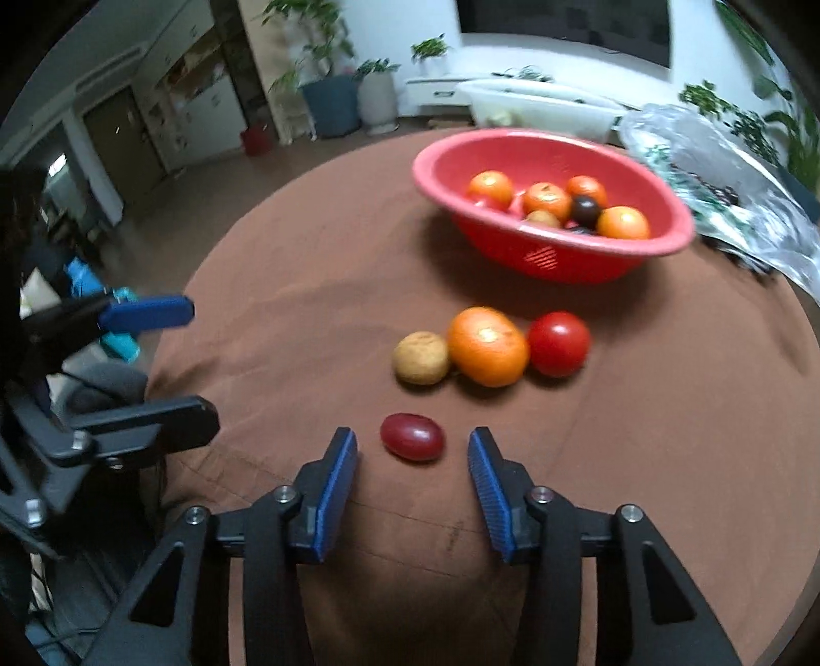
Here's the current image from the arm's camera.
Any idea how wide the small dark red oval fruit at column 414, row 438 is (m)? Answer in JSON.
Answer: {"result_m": 0.018}
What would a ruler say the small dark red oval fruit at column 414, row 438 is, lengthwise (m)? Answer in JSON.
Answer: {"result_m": 0.027}
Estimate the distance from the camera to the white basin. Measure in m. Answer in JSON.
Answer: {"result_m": 0.251}
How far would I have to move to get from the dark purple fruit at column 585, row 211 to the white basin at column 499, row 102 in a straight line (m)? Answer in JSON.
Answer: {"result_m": 0.197}
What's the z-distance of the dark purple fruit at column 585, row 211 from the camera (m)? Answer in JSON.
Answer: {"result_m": 0.173}
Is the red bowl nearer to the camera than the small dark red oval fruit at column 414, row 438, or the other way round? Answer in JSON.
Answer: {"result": "small dark red oval fruit"}
